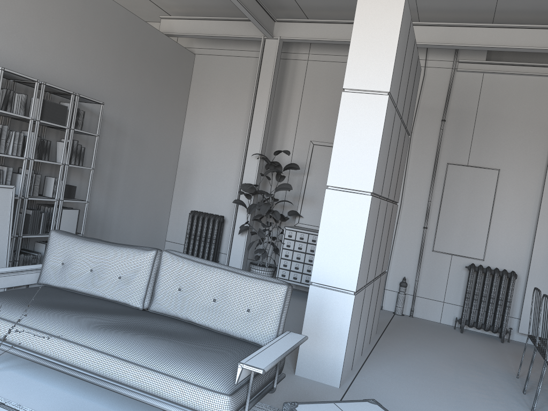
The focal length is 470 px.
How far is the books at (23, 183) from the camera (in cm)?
532.6
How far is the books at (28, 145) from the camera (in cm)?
530.5
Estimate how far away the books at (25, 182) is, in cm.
539.3
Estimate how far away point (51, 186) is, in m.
5.679
